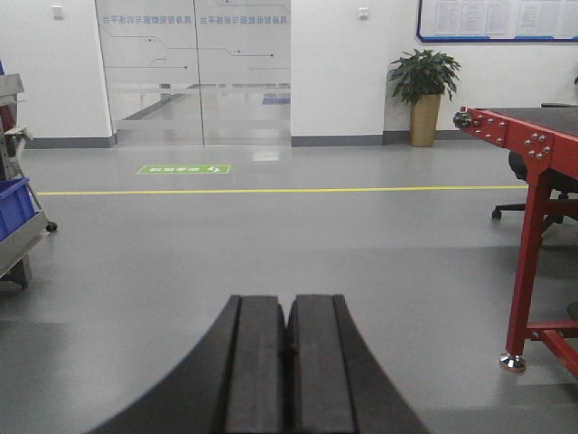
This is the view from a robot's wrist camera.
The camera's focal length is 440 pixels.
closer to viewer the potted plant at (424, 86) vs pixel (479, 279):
Pixel (479, 279).
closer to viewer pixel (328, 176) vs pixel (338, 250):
Pixel (338, 250).
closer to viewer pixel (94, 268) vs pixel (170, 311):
Pixel (170, 311).
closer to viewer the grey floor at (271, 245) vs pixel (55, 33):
The grey floor at (271, 245).
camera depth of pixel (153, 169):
3.7 metres.
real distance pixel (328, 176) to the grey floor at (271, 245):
1.3 metres.
